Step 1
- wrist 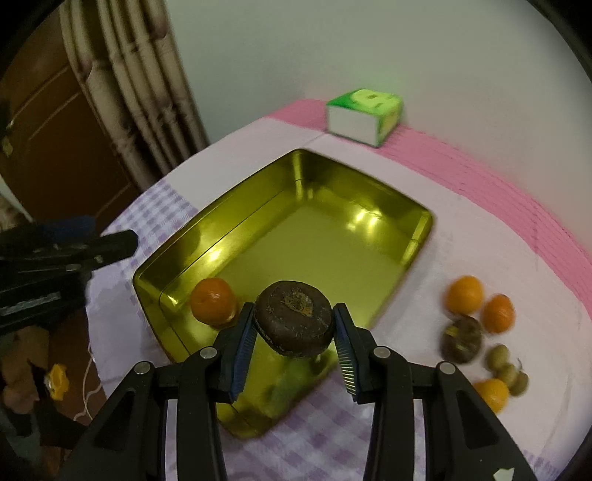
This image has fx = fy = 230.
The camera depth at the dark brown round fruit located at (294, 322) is 9.1 cm.
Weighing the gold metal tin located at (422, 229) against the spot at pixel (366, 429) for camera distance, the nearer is the spot at pixel (366, 429).
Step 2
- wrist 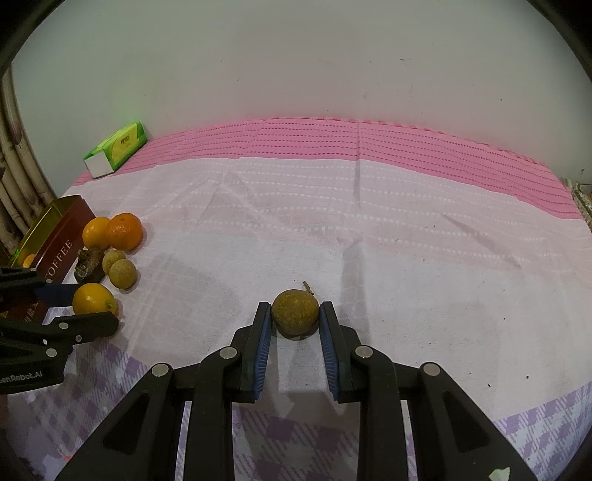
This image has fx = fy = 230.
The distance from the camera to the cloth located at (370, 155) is 25.1 cm.
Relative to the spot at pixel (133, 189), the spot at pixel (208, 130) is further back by 10.2 cm.
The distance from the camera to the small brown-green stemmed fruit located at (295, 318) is 11.2 cm.
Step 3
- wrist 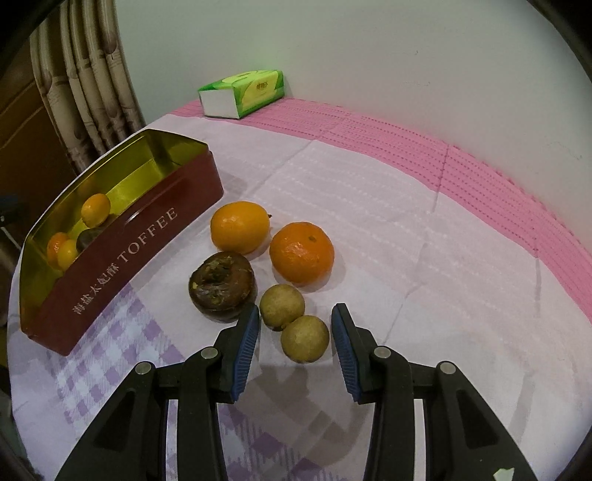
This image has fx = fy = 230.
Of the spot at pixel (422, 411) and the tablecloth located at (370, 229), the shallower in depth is the spot at pixel (422, 411).
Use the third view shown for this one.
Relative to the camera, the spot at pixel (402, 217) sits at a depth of 18.0 cm.
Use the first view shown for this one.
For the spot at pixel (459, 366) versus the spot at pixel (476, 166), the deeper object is the spot at pixel (476, 166).
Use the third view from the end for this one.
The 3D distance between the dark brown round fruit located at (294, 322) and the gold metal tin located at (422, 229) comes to 17.2 cm.
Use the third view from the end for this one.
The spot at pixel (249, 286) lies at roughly 20.9 cm from the camera.
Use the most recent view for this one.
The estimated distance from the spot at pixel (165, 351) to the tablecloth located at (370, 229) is 17.3 cm.
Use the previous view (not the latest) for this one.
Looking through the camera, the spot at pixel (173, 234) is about 18.9 cm away.
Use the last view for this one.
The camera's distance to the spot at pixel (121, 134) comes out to 75.4 cm.
